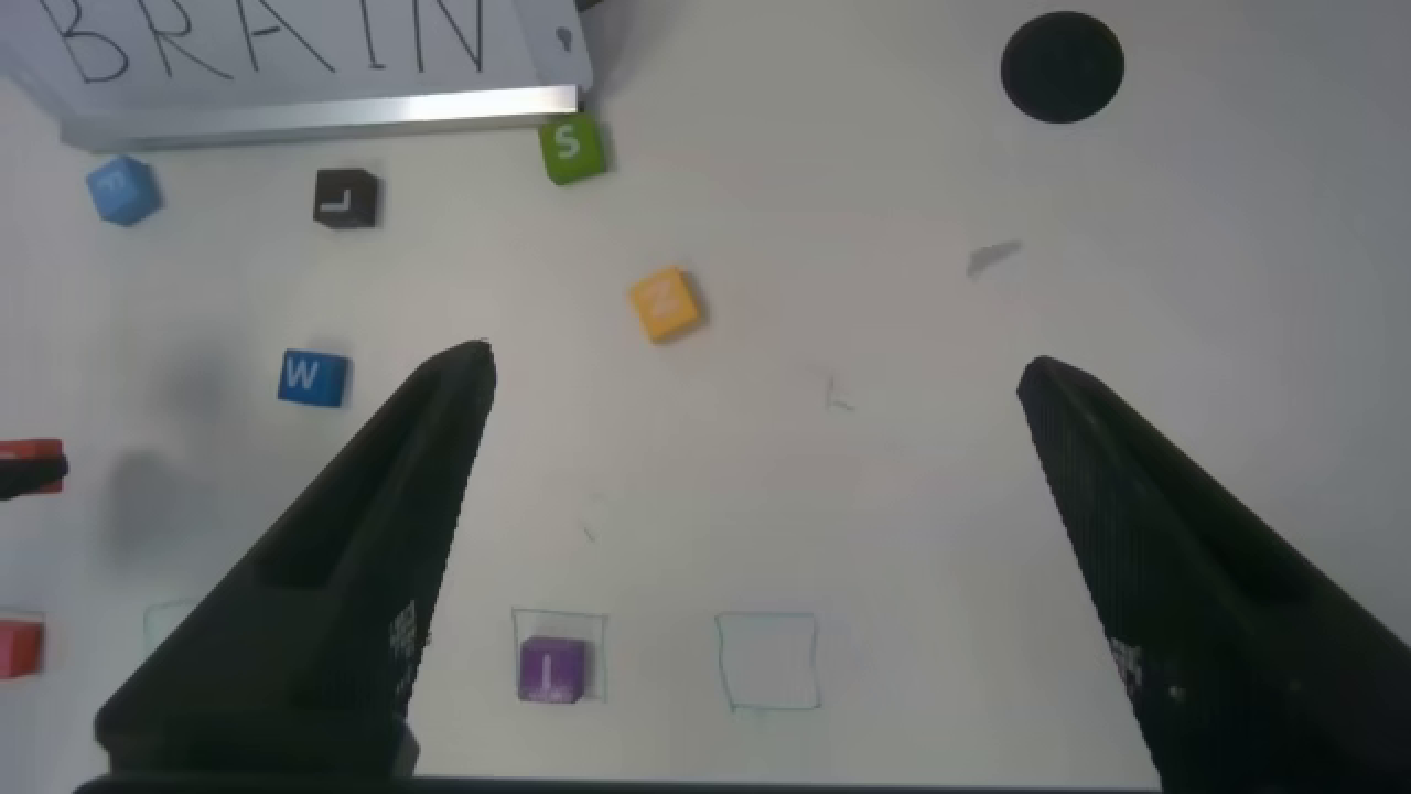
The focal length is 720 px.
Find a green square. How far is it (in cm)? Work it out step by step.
Pixel: (569, 142)
Opposite edges: (564, 117), (579, 179)
Span in the image = √((579 − 564)² + (179 − 117)²) = 64 px
Physical span ≈ 3.4 cm
Distance from the camera = focal length × physical span ÷ span in the image = 720 × 3.4 ÷ 64 = 38.2 cm
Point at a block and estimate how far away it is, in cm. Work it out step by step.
Pixel: (124, 195)
Opposite edges: (94, 206), (153, 176)
Span in the image = √((153 − 94)² + (206 − 176)²) = 66 px
Physical span ≈ 3.7 cm
Distance from the camera = focal length × physical span ÷ span in the image = 720 × 3.7 ÷ 66 = 40.4 cm
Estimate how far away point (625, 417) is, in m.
0.38
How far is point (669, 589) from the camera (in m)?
0.37
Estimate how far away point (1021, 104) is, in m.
0.36
